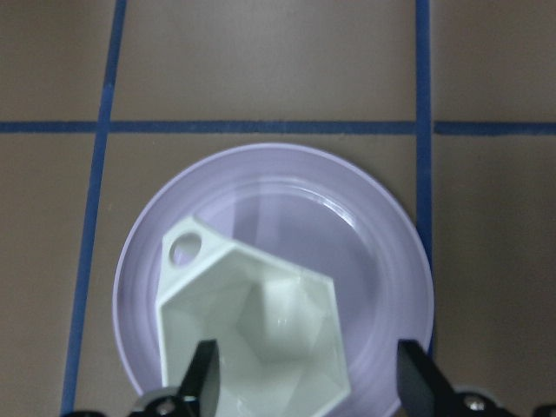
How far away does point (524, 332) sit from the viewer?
249mm

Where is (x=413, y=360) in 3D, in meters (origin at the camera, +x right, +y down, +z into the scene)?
(0.044, 0.052, 0.135)

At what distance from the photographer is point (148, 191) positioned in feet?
0.976

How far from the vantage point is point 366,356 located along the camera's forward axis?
252mm

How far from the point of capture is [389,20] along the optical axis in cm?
29.5

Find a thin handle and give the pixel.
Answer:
(183, 249)

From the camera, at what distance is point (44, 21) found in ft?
1.099

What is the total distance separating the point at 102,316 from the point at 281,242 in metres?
0.139

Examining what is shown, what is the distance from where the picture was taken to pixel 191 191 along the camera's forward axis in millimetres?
273

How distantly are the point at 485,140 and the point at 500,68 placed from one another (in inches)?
2.11

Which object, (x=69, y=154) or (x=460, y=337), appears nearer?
(x=460, y=337)

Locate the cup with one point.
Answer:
(261, 331)

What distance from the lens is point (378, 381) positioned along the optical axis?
0.244 metres

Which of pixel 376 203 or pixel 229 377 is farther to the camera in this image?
pixel 376 203

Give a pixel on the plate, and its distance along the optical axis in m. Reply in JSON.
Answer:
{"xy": [383, 261], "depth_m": 0.256}

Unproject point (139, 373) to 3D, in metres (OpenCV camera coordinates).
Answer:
(-0.090, 0.105, 0.255)

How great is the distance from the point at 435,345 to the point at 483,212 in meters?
0.092

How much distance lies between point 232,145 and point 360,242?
0.116m

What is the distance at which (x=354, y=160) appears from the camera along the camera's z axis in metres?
0.281

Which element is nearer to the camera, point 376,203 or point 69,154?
point 376,203
